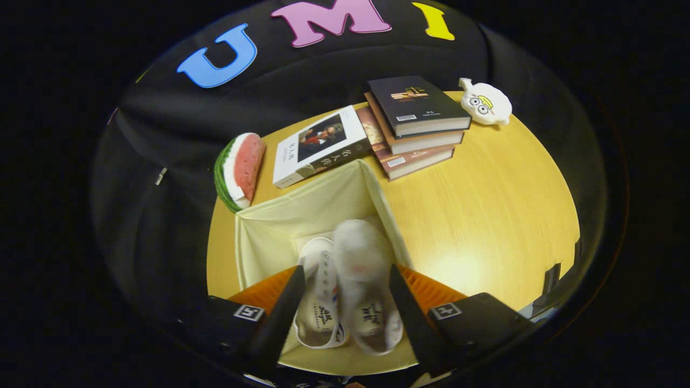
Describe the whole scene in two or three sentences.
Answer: A wide-angle view shows a light wooden tabletop with books, a watermelon-slice toy and a white toy with a cartoon face. An open cream fabric box sits near the gripper, with a pair of pale shoes at it. Behind the table, colourful letters stand out against dark cloth.
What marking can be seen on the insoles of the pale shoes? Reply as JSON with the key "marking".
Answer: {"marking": "dark printed lettering"}
Tell me how far into the scene the white-covered book at pixel 318,145 sits, measured from the camera. [centimeters] A rough figure will do.
Answer: Roughly 40 centimetres.
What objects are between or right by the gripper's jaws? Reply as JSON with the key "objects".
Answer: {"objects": "a pair of pale shoes"}
The yellow wooden counter at pixel 485,215 and the white-covered book at pixel 318,145: distance, in centimeters? A rough figure will do.
Answer: Roughly 41 centimetres.
Find the difference in distance from the camera, the spot at pixel 462,101 versus the yellow wooden counter at pixel 485,215. [centimeters] A rough figure will do.
Answer: Roughly 7 centimetres.
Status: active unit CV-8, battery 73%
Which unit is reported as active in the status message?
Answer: Unit CV-8
